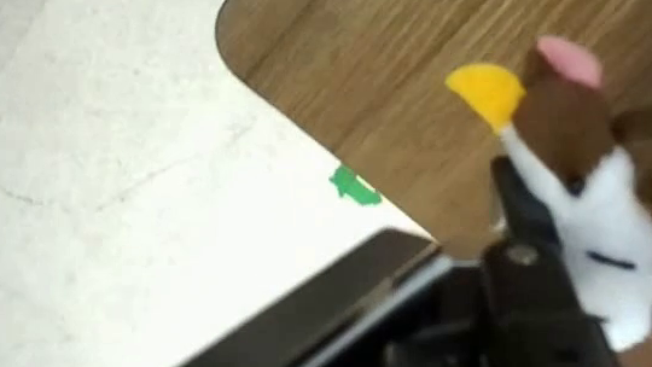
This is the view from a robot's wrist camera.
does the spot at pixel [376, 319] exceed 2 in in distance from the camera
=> Yep
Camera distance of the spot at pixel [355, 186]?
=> Roughly 42.0 in
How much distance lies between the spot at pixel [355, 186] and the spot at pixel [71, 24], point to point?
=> Roughly 15.3 in
